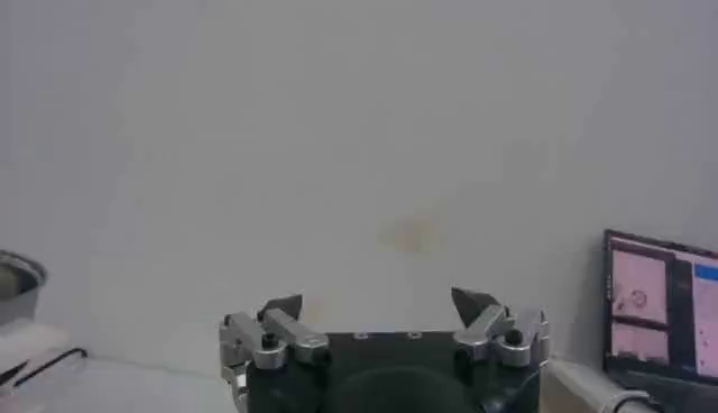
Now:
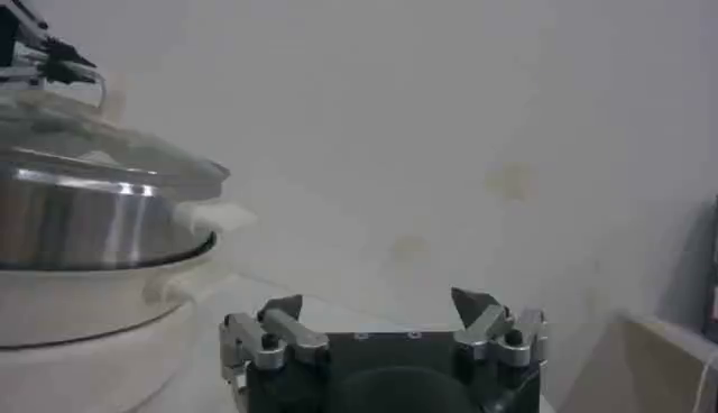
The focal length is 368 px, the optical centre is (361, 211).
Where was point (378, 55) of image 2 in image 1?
[257, 121]
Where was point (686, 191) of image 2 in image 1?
[575, 230]
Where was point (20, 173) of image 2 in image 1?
out of view
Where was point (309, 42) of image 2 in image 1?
[184, 112]
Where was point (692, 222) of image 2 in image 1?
[586, 259]
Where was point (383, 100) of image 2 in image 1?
[266, 166]
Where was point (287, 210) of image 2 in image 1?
[177, 288]
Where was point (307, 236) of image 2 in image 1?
[201, 313]
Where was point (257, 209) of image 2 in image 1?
[143, 290]
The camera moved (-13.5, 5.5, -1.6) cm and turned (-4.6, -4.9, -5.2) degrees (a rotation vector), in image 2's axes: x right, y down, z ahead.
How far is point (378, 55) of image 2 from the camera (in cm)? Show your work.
In image 1: (257, 121)
Lens distortion: small
Corrected for the turn = (257, 121) rotated by (4.6, 4.9, 5.2) degrees = (298, 83)
Parallax in x = 298 - 378 = -80 px
Pixels from centre = 298 - 361 = -63 px
Depth = (focal length * move right - pixels from centre * move ahead) / parallax = (368 * (-13.5) - (-63) * (-1.6)) / (-80) = (-4968 - 100.8) / (-80) = -5068.8 / (-80) = 63.4 cm
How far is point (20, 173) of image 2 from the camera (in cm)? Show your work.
In image 1: out of view, so can't triangulate
Depth by eye ≈ 21.1 cm
